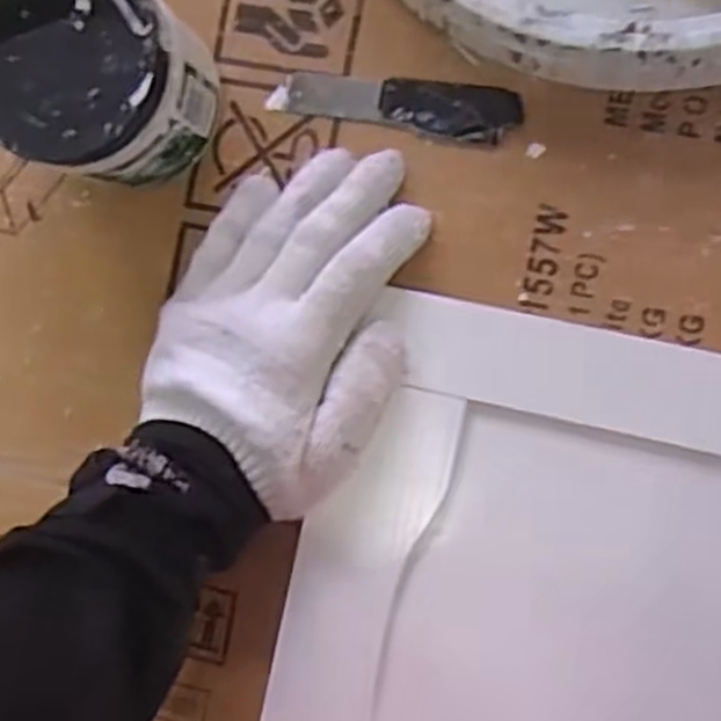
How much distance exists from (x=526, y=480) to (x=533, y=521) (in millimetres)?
17

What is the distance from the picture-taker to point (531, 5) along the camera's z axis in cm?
34.8

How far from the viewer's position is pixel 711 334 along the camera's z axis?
1.205 feet

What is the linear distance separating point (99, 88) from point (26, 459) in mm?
185

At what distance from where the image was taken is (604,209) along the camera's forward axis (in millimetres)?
374

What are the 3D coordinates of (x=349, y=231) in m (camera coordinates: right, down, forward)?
(-0.005, -0.054, 0.367)

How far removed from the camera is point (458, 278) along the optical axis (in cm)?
38.3

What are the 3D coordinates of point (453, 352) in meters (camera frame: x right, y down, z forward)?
(0.040, -0.003, 0.377)

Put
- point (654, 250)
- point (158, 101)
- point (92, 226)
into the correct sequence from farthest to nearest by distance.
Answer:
point (92, 226)
point (654, 250)
point (158, 101)

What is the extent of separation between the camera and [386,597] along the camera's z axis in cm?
38.4

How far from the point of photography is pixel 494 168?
38.1cm

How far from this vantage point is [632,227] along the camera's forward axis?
1.224 ft

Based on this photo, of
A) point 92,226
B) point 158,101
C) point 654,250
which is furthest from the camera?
point 92,226

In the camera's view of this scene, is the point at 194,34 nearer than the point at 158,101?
No

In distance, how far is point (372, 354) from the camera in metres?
0.359

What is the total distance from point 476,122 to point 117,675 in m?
0.257

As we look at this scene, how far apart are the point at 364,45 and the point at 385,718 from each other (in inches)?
11.50

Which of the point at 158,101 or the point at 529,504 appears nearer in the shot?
the point at 158,101

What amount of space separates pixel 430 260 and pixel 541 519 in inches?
4.74

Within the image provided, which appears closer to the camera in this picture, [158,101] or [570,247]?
[158,101]

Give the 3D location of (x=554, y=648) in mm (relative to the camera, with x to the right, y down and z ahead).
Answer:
(81, 120, 371)

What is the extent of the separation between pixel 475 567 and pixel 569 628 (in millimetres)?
45

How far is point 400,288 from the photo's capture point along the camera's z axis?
37.9 centimetres
